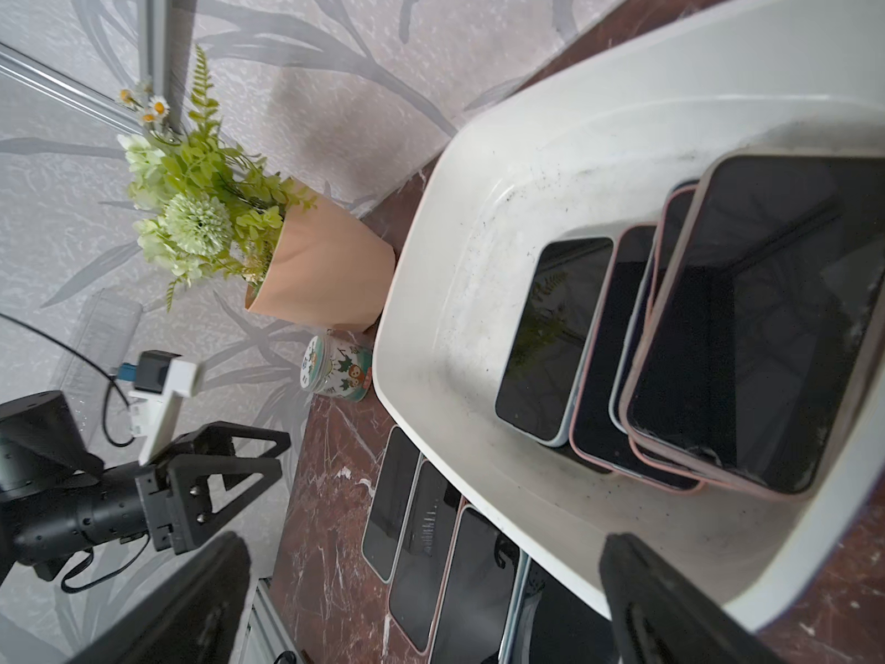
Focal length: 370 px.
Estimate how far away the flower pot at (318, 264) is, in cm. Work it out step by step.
Actual span ≈ 16.5 cm
Edge pixels: (306, 324), (354, 217)
Span in pixels = √((354 - 306)² + (324 - 217)²) = 117 px
Distance from the camera = focal length × actual span / span in pixels = 370 × 16.5 / 117 = 52.2 cm
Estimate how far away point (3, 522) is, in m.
0.28
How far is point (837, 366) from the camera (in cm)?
15.8
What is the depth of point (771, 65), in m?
0.20
